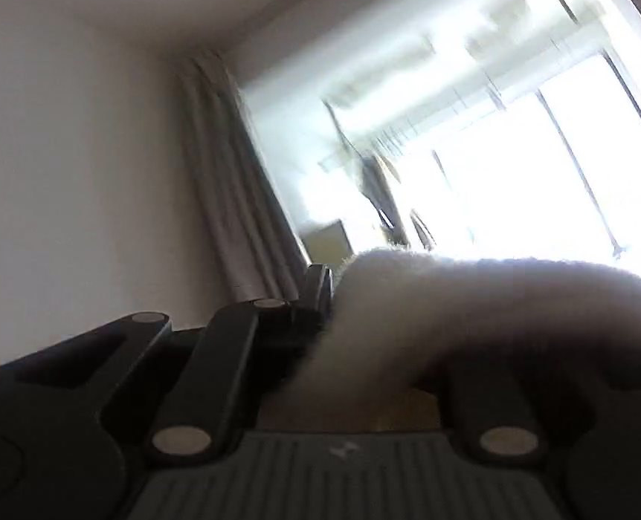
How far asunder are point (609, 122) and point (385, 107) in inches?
58.39

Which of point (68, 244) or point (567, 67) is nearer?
point (68, 244)

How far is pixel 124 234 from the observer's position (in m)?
2.138

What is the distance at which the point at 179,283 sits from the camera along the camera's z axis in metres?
2.263

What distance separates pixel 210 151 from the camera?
2.503 metres

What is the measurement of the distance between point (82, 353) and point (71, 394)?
0.045 feet

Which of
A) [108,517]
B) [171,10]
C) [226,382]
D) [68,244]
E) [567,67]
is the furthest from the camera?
[567,67]

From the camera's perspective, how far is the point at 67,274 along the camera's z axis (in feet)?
6.030

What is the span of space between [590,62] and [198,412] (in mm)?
3790

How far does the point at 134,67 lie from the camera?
2626mm

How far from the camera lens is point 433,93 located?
11.252 ft

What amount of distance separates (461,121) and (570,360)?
143.85 inches

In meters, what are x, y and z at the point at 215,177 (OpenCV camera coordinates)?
(-0.473, -0.364, 2.436)

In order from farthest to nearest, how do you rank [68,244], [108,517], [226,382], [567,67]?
1. [567,67]
2. [68,244]
3. [226,382]
4. [108,517]

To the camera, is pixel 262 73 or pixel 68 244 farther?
pixel 262 73

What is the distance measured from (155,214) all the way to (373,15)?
4.442 ft

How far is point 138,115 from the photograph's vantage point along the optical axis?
251.0 centimetres

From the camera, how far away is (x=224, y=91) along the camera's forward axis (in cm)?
265.4

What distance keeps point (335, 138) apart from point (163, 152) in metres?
1.371

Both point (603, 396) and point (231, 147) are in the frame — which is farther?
point (231, 147)

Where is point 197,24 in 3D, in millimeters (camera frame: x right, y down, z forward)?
(-655, -1200, 2644)

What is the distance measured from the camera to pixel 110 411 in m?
0.069

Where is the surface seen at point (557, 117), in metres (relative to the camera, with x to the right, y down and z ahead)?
(1.553, -0.897, 3.304)
